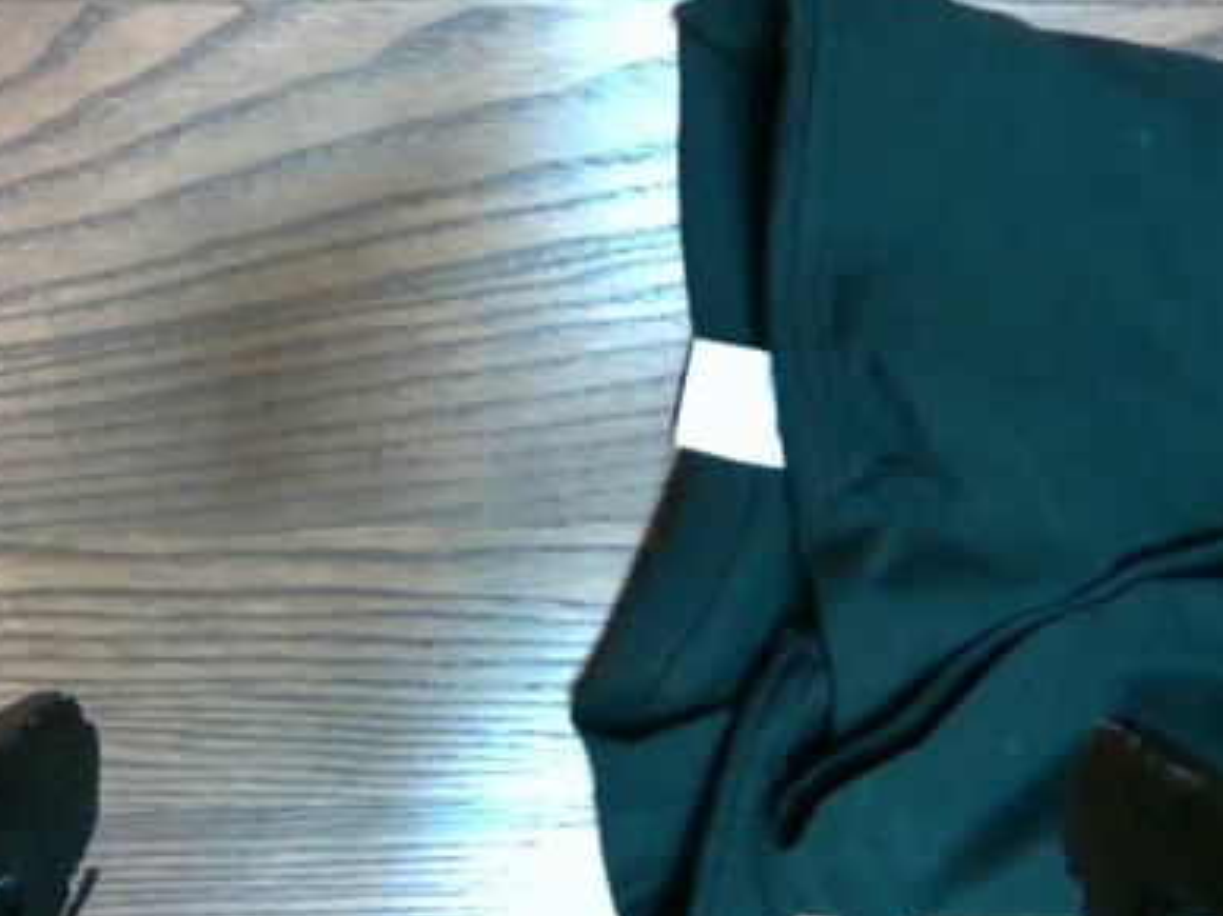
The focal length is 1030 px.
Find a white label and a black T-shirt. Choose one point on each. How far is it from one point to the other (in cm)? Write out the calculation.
White label: at (728, 424), depth: about 24.4 cm
Black T-shirt: at (1164, 295), depth: about 24.4 cm
Gap in the image plane: about 10.9 cm
Depth gap = 24.4 - 24.4 = 0.0 cm
Straight-line distance = sqrt(gap in the image plane^2 + depth gap^2) = sqrt(10.9^2 + 0.0^2) = 10.9 cm
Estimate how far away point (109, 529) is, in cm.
24.3
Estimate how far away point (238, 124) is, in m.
0.228
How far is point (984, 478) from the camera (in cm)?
24.5
